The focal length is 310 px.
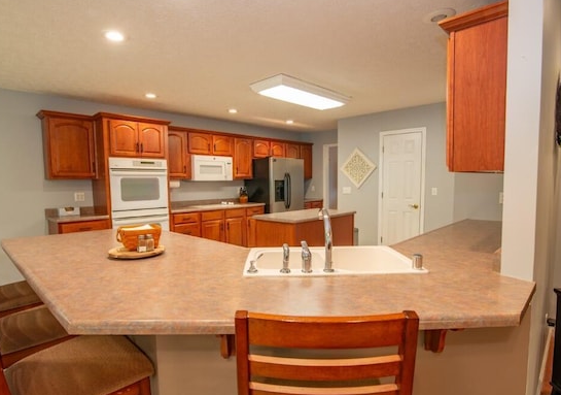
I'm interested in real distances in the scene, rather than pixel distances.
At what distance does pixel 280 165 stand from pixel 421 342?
467 cm

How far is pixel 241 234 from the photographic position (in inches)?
206

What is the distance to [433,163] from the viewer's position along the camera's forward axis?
15.1ft

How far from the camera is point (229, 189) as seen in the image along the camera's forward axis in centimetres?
574

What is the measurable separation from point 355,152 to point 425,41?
2.91 m

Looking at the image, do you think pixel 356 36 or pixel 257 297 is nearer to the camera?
pixel 257 297

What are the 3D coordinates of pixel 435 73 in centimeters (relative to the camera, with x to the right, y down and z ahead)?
(157, -125, 328)

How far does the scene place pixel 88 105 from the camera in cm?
397

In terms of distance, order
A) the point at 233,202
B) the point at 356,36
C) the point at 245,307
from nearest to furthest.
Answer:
1. the point at 245,307
2. the point at 356,36
3. the point at 233,202

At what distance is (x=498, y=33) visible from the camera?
139 centimetres

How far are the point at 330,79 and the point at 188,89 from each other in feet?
5.29

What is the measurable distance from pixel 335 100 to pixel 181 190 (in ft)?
9.22

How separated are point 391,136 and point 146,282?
4.61 meters

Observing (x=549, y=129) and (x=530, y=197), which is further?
(x=549, y=129)

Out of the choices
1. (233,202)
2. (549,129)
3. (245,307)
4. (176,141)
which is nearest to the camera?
(245,307)

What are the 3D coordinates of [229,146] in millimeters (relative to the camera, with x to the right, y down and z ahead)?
(-889, -860, 5319)

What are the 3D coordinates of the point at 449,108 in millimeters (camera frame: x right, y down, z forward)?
(804, -422, 1544)

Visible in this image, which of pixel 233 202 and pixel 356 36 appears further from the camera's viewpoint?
pixel 233 202

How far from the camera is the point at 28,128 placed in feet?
11.6

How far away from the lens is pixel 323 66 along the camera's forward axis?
2973 millimetres

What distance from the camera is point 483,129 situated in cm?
143

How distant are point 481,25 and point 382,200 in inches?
152

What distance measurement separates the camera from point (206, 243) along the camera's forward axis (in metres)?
1.97
